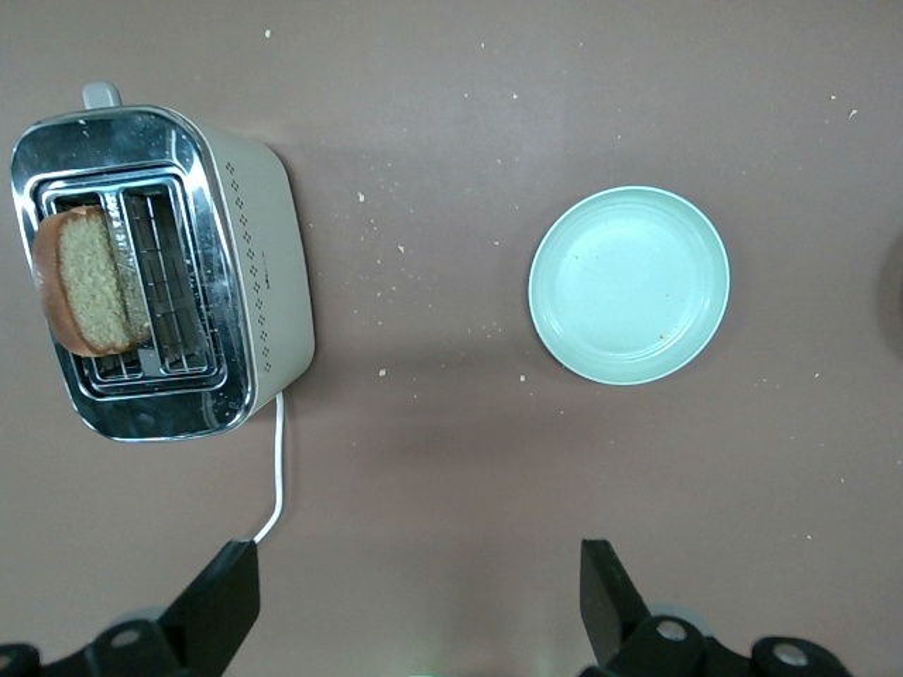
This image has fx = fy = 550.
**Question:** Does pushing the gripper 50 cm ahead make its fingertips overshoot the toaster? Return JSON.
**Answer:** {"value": true}

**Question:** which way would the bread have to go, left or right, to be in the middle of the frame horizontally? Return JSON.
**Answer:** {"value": "right"}

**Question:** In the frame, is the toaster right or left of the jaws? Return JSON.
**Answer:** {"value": "left"}

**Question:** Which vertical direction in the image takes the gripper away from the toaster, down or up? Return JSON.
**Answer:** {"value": "down"}

